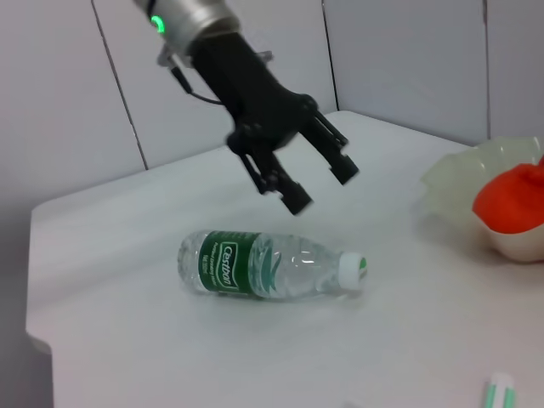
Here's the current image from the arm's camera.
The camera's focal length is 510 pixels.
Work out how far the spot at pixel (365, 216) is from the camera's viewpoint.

59.8 cm.

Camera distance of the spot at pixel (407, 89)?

82.6 cm.

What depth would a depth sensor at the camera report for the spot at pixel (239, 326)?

45.5 cm.

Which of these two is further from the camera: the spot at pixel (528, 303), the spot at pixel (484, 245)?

The spot at pixel (484, 245).

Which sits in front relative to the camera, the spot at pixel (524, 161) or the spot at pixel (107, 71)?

The spot at pixel (524, 161).

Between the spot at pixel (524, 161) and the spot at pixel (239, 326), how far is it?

35.3 cm.

